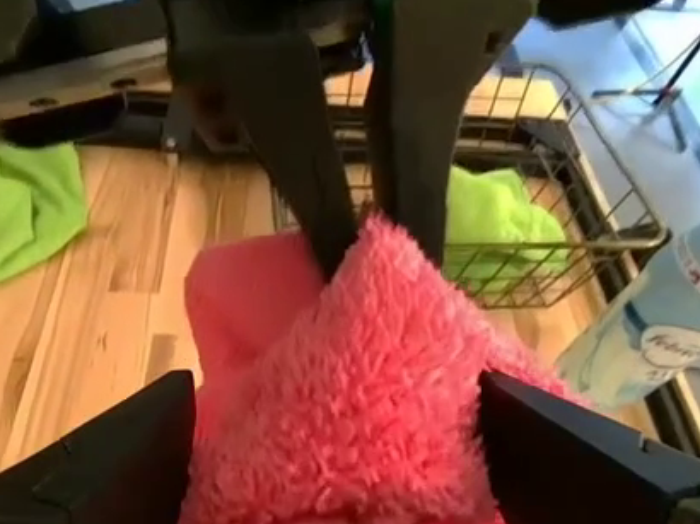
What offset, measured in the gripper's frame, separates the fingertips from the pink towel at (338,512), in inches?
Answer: 0.1 to the left, 0.4 down and 0.9 back
